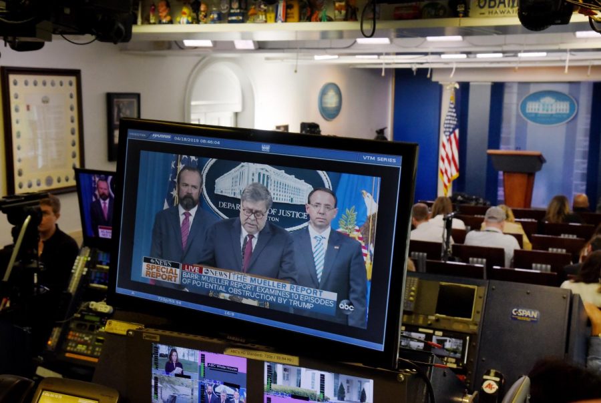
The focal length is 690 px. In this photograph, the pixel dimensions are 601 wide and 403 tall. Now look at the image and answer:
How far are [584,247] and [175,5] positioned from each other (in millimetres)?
4274

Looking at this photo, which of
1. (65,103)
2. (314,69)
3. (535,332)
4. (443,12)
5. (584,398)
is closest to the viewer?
(584,398)

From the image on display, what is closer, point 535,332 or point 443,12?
point 535,332

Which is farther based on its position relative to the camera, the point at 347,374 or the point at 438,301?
the point at 438,301

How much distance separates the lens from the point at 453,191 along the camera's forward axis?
15.1 meters

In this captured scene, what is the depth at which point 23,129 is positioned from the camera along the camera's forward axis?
6348 mm

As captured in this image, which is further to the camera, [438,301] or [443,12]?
[443,12]

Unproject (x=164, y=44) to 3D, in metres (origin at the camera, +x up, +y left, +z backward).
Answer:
(1.74, 1.51, -7.61)

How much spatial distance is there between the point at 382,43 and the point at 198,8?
227 centimetres

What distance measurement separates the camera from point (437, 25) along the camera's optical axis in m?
5.16

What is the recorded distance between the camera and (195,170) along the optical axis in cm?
145

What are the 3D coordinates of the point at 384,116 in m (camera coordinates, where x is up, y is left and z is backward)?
(1.96, -1.94, -15.79)

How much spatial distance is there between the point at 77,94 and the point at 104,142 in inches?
25.9

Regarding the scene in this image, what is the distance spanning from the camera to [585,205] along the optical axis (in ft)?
32.8

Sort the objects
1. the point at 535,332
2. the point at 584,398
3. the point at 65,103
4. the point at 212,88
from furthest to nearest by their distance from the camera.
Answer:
the point at 212,88 → the point at 65,103 → the point at 535,332 → the point at 584,398

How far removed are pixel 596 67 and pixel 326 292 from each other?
1227cm

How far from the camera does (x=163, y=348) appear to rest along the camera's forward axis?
1517 millimetres

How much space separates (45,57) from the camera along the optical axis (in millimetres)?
6543

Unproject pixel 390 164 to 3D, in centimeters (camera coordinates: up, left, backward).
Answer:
(7, -16, -124)

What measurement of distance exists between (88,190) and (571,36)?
16.7ft

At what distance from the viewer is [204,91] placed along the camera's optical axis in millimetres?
9656

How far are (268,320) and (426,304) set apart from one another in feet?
4.84

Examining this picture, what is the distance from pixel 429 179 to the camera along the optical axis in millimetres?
15508
